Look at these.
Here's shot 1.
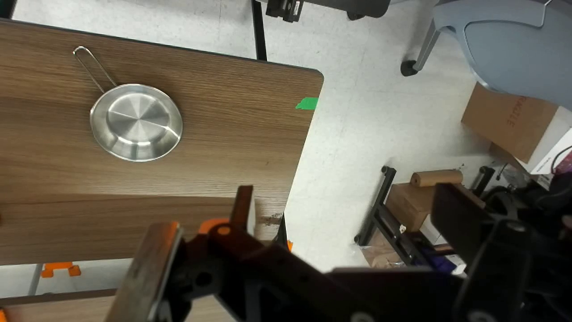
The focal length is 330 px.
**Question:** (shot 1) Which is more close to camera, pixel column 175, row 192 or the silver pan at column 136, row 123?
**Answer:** the silver pan at column 136, row 123

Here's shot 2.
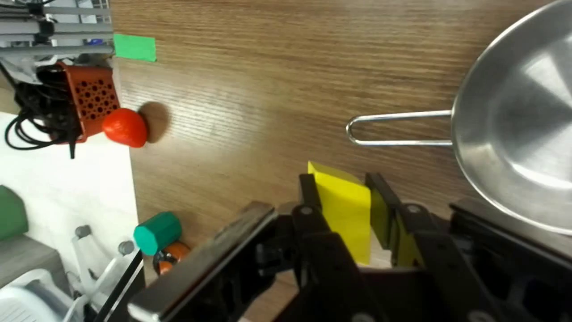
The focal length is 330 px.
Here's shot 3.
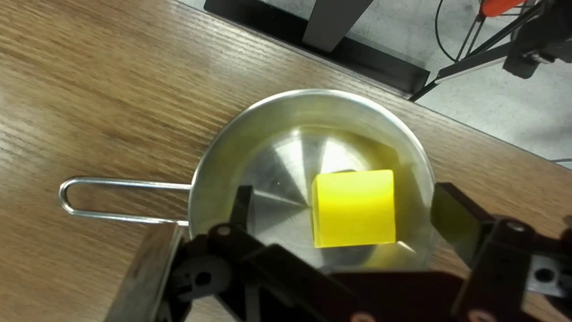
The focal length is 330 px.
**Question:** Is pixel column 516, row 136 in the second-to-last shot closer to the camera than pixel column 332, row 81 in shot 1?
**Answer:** yes

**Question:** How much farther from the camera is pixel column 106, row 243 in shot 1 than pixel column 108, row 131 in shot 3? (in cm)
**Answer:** 43.7 cm

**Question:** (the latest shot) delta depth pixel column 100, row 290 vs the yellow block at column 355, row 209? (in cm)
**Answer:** approximately 2.9 cm

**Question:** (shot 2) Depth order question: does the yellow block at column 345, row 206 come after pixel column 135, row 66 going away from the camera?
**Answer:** no

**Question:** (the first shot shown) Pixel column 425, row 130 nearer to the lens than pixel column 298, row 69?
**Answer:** no

